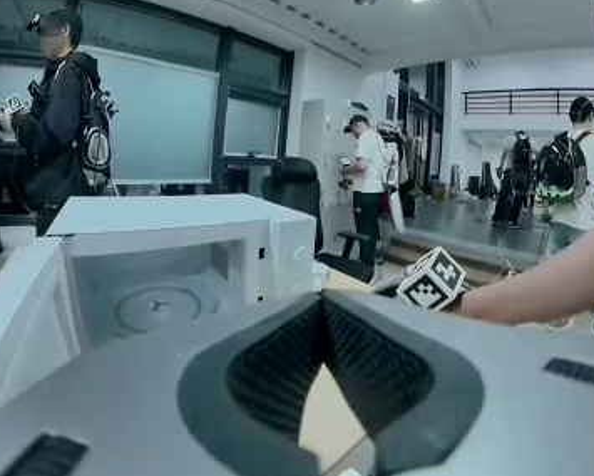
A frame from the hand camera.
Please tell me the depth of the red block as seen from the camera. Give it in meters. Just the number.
no red block in this image
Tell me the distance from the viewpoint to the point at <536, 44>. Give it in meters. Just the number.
1.52
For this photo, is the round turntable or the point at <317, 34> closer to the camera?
round turntable
